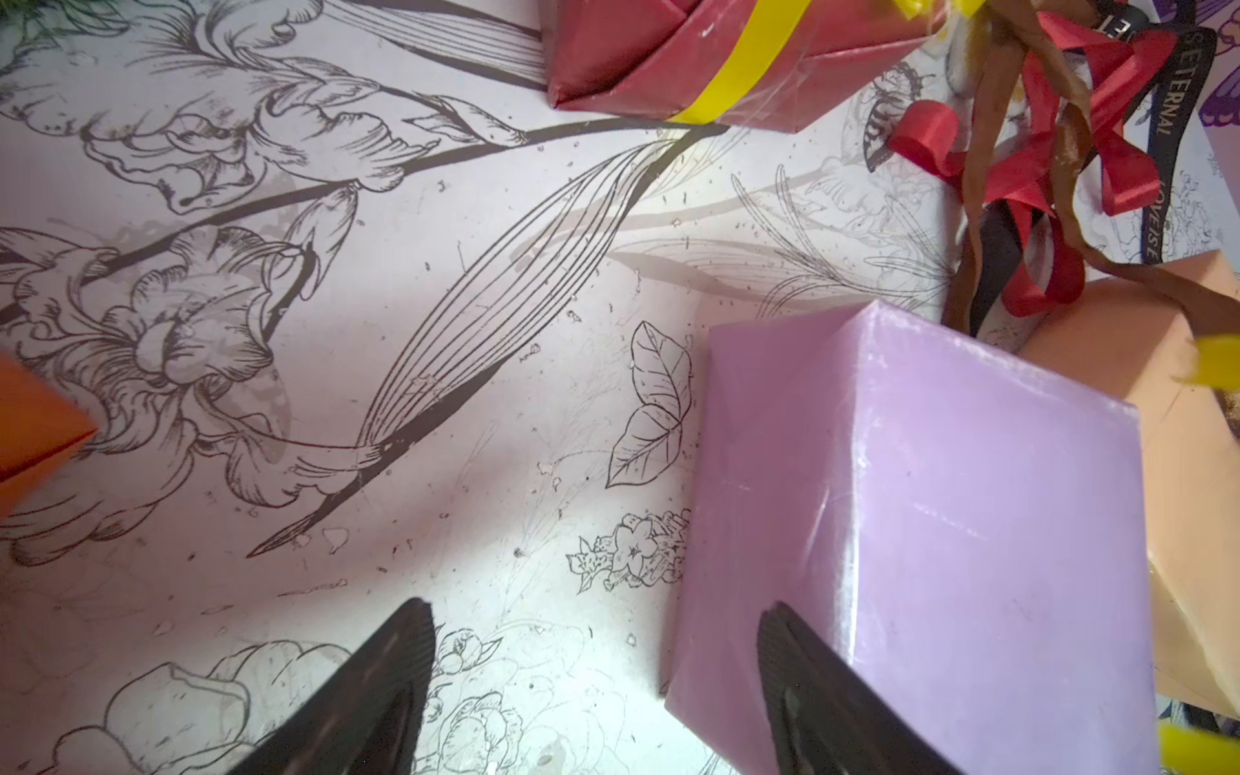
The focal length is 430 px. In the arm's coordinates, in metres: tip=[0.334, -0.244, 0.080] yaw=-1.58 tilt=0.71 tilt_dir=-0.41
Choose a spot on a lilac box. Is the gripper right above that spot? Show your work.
Lilac box: pixel (919, 480)
Spot straight below the gripper: (540, 560)
Offset right in the image: about 0.087 m
Offset up in the image: about 0.028 m
Image right, in the arm's axes = (cos(yaw), sin(yaw)) = (cos(-1.58), sin(-1.58)) = (-0.009, -1.000)
Image up, in the arm's axes = (-sin(yaw), cos(yaw)) = (1.000, -0.009)
Move = offset right * image right + offset up * image up = 0.087 * (-0.009, -1.000) + 0.028 * (1.000, -0.009) = (0.027, -0.087) m
New position = tip + move = (0.334, -0.244) + (0.027, -0.087) = (0.361, -0.331) m
Length of the move = sqrt(0.027^2 + (-0.087)^2) = 0.091 m
Lined up (within 0.02 m)? 0.091 >= 0.02, so no
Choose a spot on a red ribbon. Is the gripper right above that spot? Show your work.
Red ribbon: pixel (945, 163)
Spot straight below the gripper: (540, 560)
Offset right in the image: about 0.231 m
Offset up in the image: about 0.192 m
Image right, in the arm's axes = (cos(yaw), sin(yaw)) = (cos(-1.58), sin(-1.58)) = (-0.009, -1.000)
Image up, in the arm's axes = (-sin(yaw), cos(yaw)) = (1.000, -0.009)
Move = offset right * image right + offset up * image up = 0.231 * (-0.009, -1.000) + 0.192 * (1.000, -0.009) = (0.190, -0.233) m
New position = tip + move = (0.334, -0.244) + (0.190, -0.233) = (0.524, -0.477) m
Length of the move = sqrt(0.190^2 + (-0.233)^2) = 0.301 m
Lined up (within 0.02 m)? 0.301 >= 0.02, so no
